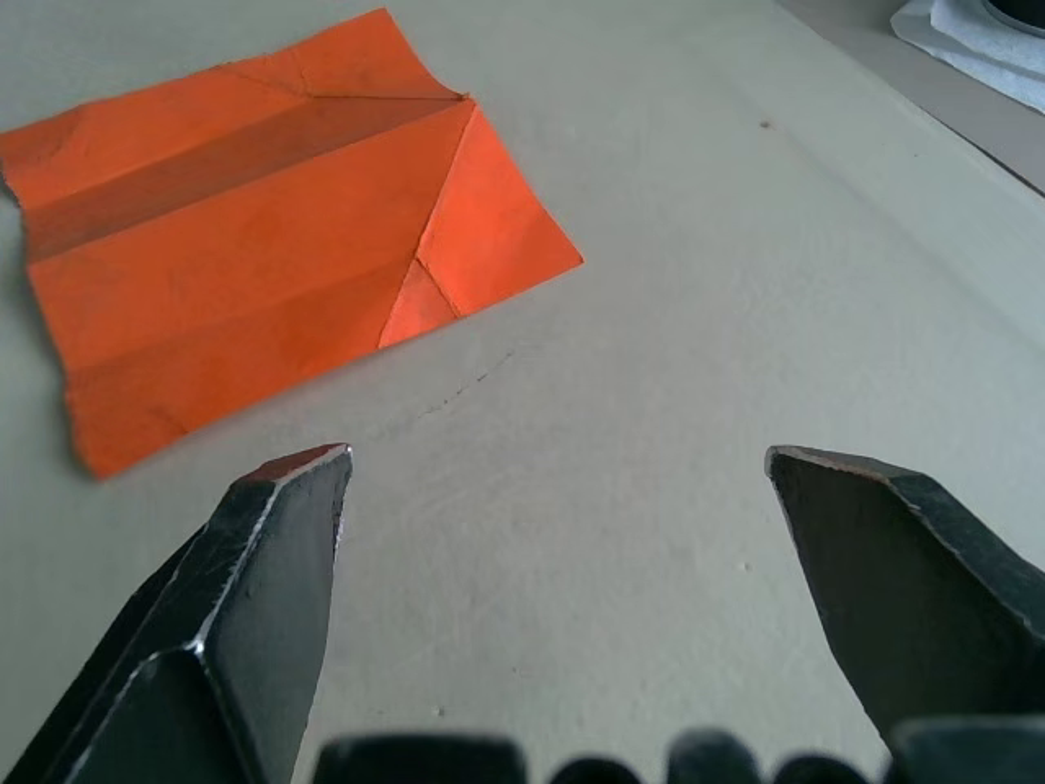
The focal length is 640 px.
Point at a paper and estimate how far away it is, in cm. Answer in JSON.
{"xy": [249, 224], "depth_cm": 19.9}
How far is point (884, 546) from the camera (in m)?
0.074
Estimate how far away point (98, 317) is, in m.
0.181
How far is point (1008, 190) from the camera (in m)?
0.225
